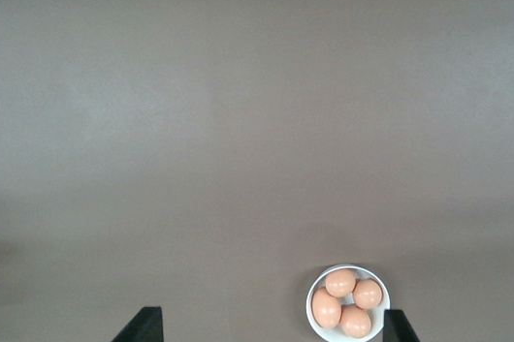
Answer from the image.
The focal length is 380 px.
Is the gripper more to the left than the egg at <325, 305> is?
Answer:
Yes.
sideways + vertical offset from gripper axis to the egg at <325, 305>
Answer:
To center the egg at <325, 305> on the tool axis, the gripper moves 4.8 centimetres to the right and 15.8 centimetres down.
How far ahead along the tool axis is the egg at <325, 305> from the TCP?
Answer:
Roughly 34.9 centimetres ahead of the tips.
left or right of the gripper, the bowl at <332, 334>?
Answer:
The answer is right.
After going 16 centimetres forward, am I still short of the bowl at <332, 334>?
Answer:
Yes.
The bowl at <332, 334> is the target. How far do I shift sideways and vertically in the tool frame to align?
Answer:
It's 5.9 centimetres to the right and 20.4 centimetres down in the gripper's frame.
